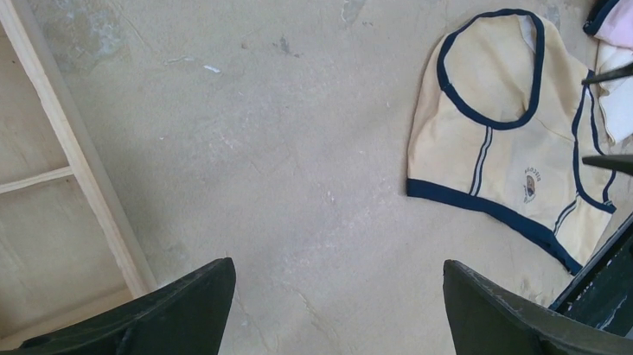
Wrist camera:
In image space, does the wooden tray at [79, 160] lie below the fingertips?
no
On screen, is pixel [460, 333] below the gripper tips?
yes
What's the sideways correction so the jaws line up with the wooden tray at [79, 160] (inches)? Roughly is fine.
5 inches left
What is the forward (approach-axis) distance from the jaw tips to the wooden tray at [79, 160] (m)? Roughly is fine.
about 0.05 meters
